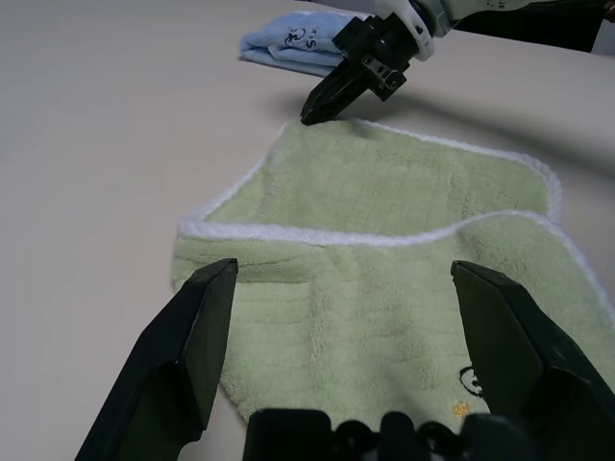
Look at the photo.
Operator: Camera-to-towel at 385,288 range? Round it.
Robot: roughly 19 cm
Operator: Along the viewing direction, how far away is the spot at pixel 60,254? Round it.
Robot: roughly 19 cm
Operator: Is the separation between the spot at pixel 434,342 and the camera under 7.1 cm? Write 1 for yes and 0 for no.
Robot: 0
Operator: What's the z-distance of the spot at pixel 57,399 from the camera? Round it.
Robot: roughly 14 cm
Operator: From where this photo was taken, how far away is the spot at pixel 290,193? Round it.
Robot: roughly 23 cm
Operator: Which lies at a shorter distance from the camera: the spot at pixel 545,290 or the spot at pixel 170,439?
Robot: the spot at pixel 170,439
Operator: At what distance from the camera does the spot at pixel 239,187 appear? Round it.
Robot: roughly 24 cm
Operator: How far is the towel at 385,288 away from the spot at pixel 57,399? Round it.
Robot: roughly 15 cm
